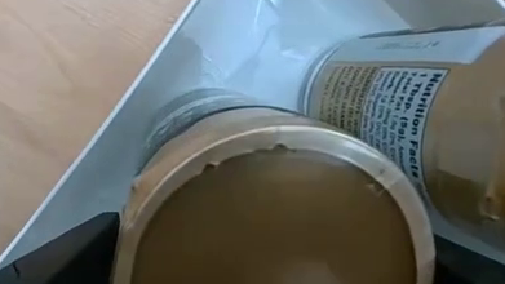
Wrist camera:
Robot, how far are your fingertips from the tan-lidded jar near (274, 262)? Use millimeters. Around 32 mm, I'd say.
